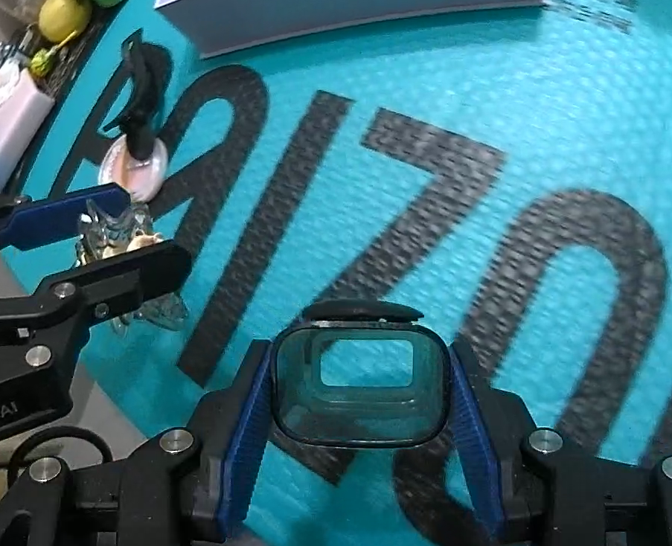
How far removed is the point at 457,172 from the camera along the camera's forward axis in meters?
0.20

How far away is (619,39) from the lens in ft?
0.59

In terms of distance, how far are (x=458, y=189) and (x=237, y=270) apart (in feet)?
0.40

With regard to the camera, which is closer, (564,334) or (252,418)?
(252,418)

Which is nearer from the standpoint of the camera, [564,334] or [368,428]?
[368,428]

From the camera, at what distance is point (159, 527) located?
0.06m

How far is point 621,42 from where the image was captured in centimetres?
17.9

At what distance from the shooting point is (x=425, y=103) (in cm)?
21.5

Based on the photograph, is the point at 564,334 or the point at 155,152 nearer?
the point at 564,334

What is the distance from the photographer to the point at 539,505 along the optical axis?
64 mm

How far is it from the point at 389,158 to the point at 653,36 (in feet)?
0.52

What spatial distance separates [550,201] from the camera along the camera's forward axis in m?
0.19

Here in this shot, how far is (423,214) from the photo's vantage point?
8.14 inches

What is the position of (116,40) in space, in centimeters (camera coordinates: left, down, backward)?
(19.7, -19.8, -33.1)

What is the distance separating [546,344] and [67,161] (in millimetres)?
360

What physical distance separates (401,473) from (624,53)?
0.23 metres

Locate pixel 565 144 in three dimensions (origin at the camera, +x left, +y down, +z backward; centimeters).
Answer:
(-10.5, -5.8, -18.6)
